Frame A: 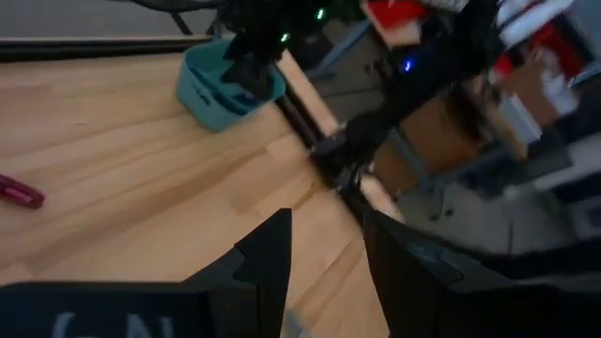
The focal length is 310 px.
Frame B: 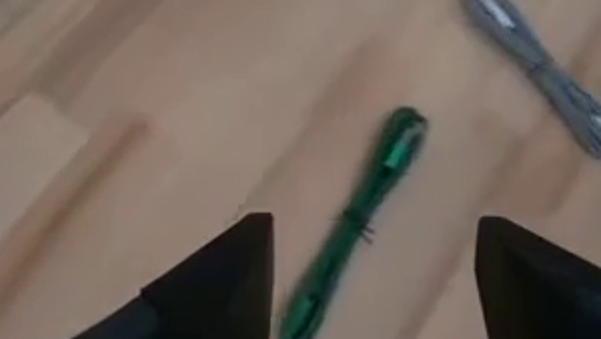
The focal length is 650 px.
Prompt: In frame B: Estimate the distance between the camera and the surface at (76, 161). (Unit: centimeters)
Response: 36.2 centimetres.

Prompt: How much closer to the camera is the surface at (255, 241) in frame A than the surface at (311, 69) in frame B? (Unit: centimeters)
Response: 33.5 centimetres.

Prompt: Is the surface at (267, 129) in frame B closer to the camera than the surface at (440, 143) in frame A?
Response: Yep.

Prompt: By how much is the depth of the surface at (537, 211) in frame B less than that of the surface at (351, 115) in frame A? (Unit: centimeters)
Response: 234.7 centimetres.

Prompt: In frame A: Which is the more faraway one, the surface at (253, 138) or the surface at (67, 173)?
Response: The surface at (253, 138).

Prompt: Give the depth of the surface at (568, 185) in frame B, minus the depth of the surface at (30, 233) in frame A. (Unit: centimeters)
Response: 12.3 centimetres.

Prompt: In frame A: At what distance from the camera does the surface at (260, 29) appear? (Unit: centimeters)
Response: 40.7 centimetres.

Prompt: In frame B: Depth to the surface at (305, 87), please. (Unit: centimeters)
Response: 40.9 centimetres.

